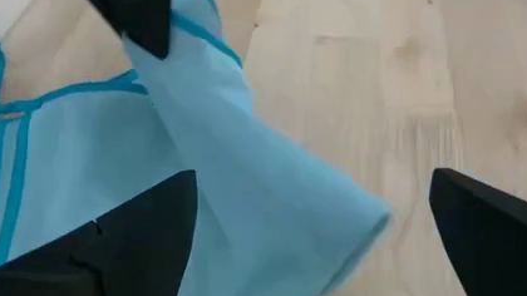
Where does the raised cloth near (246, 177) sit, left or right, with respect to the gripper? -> Left.
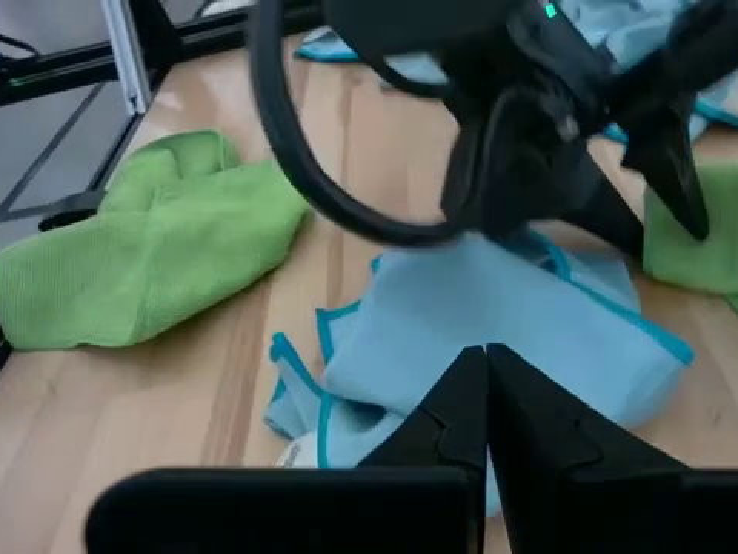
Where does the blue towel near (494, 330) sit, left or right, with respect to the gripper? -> Right.
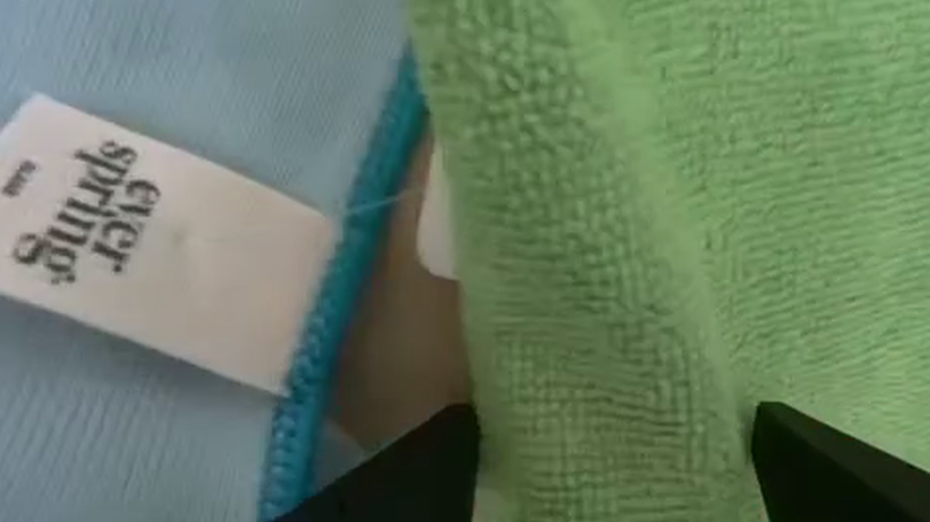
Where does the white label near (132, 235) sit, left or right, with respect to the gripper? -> Left.
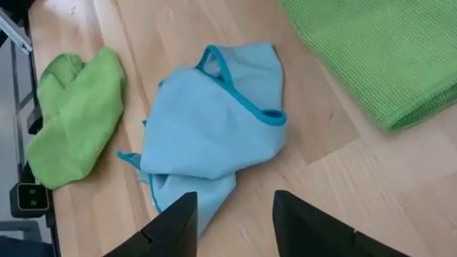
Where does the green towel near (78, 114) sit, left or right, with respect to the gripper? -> Left.
